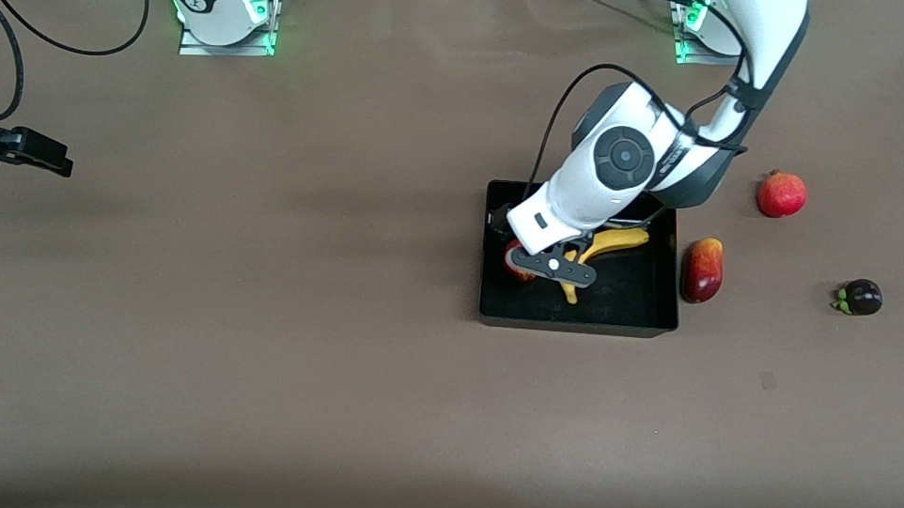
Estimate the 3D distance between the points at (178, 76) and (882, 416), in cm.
145.0
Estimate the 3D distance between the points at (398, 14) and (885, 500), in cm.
125.0
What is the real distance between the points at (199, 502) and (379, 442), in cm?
29.7
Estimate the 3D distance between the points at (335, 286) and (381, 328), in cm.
11.5
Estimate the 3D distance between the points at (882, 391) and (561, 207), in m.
0.72
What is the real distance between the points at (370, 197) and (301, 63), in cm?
34.1
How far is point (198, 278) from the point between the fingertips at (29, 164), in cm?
39.5
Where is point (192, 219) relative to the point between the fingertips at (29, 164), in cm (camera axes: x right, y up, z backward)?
1.4, -3.7, -40.2
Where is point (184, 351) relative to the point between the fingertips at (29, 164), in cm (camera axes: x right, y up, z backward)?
4.1, -27.2, -31.5
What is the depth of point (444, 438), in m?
1.02
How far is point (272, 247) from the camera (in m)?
1.13
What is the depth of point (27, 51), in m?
1.26
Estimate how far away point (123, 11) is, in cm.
129.8
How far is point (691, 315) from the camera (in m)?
1.08
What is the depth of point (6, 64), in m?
1.25
